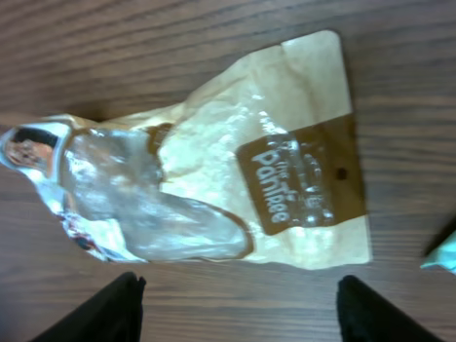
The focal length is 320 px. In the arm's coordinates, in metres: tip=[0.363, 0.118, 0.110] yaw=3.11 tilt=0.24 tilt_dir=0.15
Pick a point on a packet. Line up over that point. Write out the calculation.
Packet: pixel (215, 176)
Where the gripper would land: (286, 162)
Error right in the picture ≈ -0.038 m
Error up in the picture ≈ -0.009 m
Picture right, in the arm's axes = (cos(yaw), sin(yaw)) = (cos(3.11), sin(3.11)) = (-1.000, 0.032)
Picture up, in the arm's axes = (-sin(yaw), cos(yaw)) = (-0.032, -1.000)
Move = error right × picture right + error up × picture up = -0.038 × (-1.000, 0.032) + (-0.009) × (-0.032, -1.000) = (0.038, 0.008) m
New position = tip + move = (0.363, 0.118) + (0.038, 0.008) = (0.401, 0.126) m
Length of the move = √(0.038² + 0.008²) = 0.039 m
Already lined up (within 0.02 m)? 0.039 ≥ 0.02, so no
